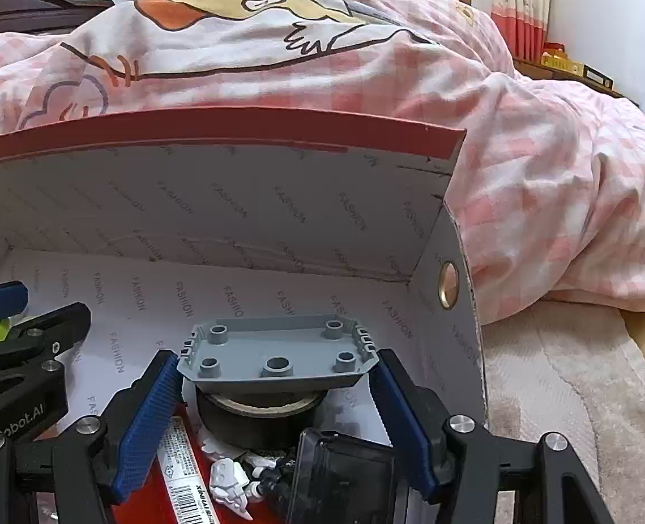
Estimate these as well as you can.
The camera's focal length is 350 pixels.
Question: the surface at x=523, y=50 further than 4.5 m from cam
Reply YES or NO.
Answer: NO

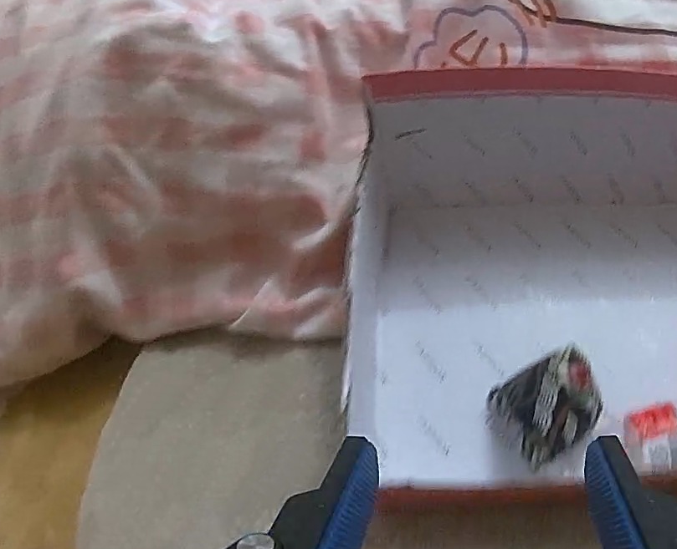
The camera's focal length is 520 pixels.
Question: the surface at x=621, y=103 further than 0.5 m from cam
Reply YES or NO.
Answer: NO

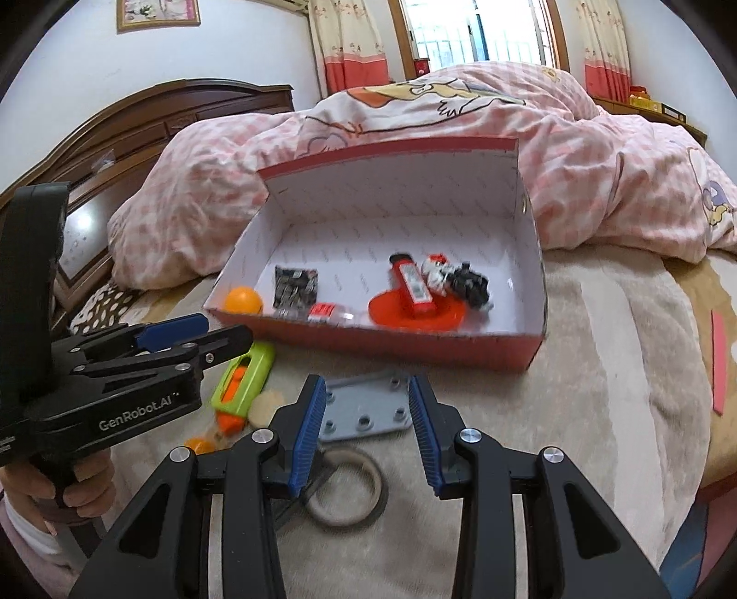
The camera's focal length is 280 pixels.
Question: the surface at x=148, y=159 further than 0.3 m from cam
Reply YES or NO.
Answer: YES

